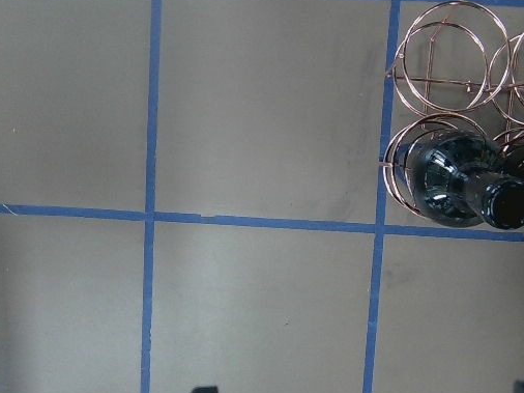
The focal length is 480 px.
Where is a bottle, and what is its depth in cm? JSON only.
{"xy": [460, 190], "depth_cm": 30.6}
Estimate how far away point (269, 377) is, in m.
0.53
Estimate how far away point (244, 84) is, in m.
0.49
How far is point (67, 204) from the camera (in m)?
0.51
